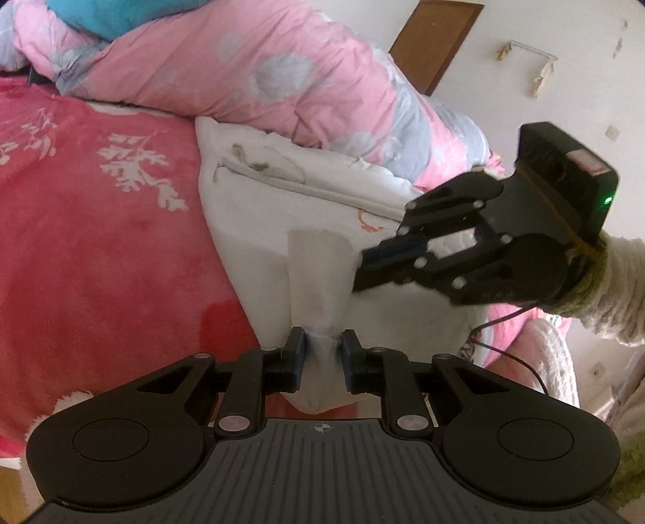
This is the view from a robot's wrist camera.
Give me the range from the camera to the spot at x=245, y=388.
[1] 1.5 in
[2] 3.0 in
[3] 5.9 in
2
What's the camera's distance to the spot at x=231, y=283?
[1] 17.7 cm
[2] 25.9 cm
1
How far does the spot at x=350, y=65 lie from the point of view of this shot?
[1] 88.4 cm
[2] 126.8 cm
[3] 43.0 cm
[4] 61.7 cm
3
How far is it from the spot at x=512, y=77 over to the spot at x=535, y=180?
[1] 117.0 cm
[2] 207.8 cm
2
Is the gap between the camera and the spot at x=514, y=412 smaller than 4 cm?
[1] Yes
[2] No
2
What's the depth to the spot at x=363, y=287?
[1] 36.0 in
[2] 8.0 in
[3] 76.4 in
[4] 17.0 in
2
